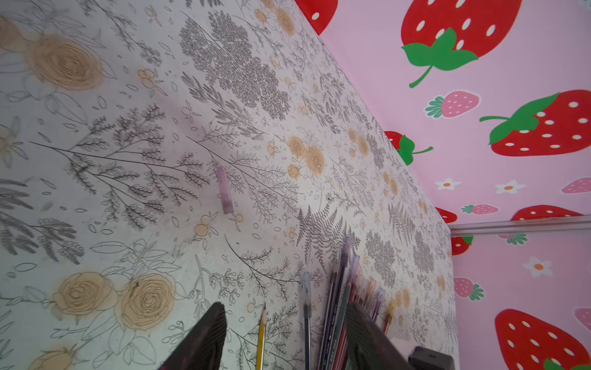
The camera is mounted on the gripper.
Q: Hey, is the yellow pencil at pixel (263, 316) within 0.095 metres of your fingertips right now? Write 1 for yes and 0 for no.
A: 0
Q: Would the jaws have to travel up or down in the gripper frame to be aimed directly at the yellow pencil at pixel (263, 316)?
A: down
